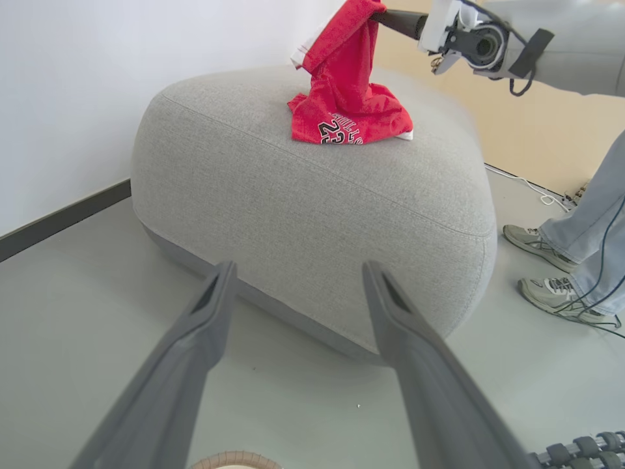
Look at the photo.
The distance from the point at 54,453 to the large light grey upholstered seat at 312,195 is 0.44 m.
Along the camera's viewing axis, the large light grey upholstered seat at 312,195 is 0.40 m out.
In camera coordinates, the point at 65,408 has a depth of 0.40 m.
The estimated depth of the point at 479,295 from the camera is 0.41 m.
